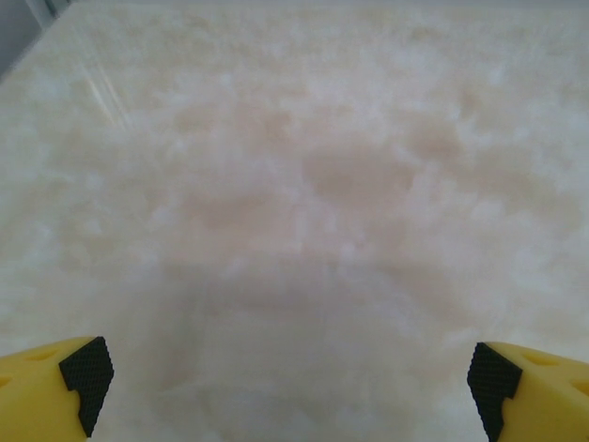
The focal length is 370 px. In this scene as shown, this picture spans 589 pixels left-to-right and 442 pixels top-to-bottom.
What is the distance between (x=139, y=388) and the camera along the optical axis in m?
0.17

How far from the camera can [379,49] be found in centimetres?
32.6

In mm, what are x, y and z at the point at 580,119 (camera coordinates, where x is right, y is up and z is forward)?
(206, 73, 268)

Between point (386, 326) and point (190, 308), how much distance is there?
0.10 m

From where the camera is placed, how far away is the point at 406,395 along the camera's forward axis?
0.16 meters

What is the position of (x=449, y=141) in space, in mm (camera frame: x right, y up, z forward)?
(107, 55, 257)

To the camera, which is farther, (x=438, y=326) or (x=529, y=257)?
(x=529, y=257)

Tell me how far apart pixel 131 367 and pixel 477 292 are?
0.18 metres

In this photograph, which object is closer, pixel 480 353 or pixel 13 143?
pixel 480 353

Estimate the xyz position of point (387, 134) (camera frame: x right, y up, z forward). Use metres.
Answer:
(0.066, 0.061, 0.262)

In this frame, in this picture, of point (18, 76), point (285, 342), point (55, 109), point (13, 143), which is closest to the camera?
point (285, 342)

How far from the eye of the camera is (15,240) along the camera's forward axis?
8.45 inches

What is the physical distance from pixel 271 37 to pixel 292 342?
0.28 m

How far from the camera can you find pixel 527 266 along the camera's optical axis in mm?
200

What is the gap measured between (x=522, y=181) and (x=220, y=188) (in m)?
0.19

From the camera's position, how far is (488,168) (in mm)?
242

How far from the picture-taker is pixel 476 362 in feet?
0.30

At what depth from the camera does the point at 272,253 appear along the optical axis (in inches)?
8.15

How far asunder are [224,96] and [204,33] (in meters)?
0.10

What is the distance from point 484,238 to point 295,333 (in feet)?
0.39

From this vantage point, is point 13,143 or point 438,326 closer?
point 438,326

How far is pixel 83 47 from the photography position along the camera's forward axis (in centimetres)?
34.1

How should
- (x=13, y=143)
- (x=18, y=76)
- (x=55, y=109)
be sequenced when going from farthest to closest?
(x=18, y=76)
(x=55, y=109)
(x=13, y=143)
